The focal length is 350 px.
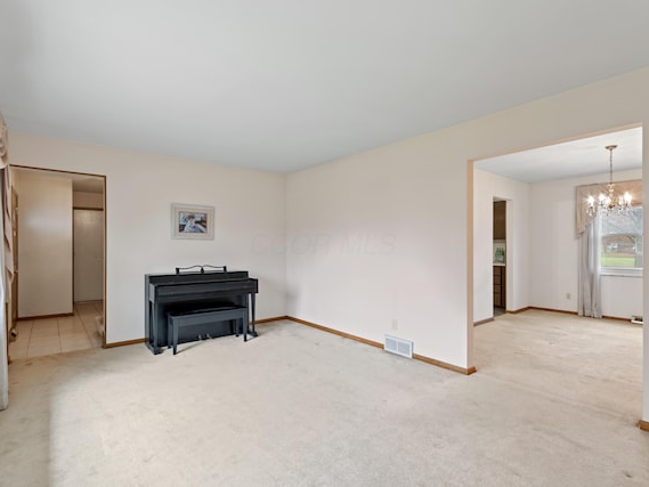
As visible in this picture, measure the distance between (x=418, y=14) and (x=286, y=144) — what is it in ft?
8.01

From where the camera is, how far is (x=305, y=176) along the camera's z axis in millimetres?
5401

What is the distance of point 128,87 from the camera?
254 cm

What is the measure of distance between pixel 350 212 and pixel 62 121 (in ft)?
10.6

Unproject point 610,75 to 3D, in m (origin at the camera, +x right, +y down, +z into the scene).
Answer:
(1.99, -1.16, 2.41)

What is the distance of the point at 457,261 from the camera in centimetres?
341

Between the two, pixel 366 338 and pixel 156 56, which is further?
pixel 366 338

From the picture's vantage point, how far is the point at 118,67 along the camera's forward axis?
226 cm

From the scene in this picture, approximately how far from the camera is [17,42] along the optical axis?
197 cm

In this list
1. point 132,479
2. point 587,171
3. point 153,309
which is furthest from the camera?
point 587,171

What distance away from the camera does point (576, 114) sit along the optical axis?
262 centimetres

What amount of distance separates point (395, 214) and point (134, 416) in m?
3.11

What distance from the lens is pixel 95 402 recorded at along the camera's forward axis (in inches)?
105

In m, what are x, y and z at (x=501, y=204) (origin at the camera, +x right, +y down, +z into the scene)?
(3.57, -0.78, 7.01)

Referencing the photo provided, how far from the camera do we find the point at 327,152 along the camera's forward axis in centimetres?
441

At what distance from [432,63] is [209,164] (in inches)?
140

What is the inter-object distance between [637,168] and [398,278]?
4588mm

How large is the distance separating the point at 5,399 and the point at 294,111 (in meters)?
3.17

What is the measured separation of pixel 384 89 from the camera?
8.57ft

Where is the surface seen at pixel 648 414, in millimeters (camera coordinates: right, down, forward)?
(2151, 1137, 2310)

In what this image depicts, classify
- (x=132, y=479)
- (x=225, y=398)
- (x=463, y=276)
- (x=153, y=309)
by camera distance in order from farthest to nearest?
(x=153, y=309) → (x=463, y=276) → (x=225, y=398) → (x=132, y=479)

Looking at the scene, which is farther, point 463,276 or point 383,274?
point 383,274
